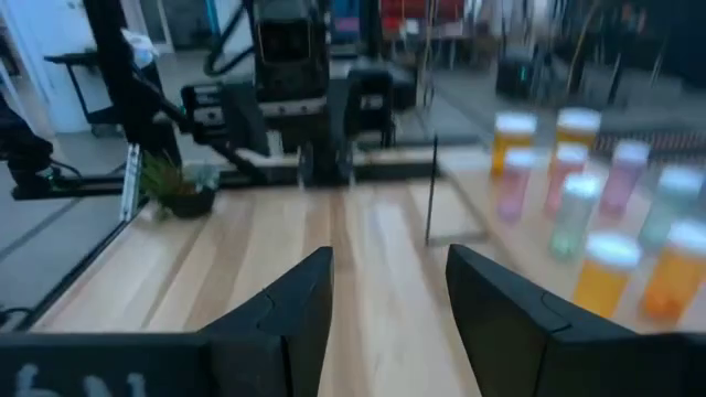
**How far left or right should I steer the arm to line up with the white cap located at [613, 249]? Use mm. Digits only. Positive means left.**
-134

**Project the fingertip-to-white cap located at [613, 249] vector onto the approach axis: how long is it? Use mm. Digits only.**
83

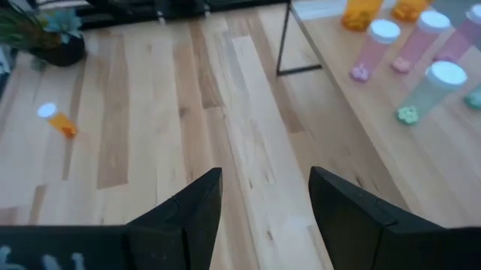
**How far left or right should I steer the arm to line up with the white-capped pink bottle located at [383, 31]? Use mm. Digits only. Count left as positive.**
-120

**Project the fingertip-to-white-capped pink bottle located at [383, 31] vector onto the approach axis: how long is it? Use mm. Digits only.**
151

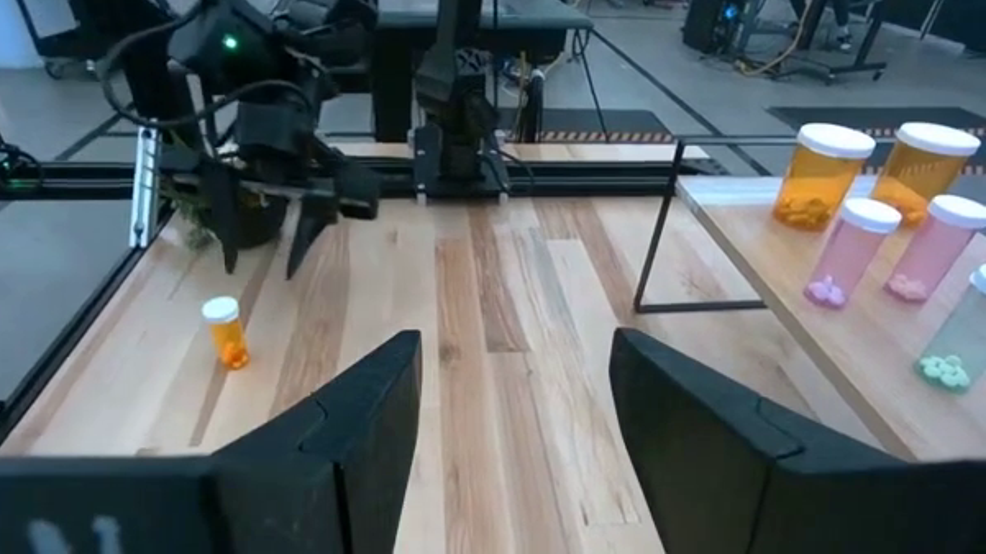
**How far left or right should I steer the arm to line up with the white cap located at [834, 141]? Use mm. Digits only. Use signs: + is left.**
-236

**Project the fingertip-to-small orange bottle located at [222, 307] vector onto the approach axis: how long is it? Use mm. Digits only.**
287

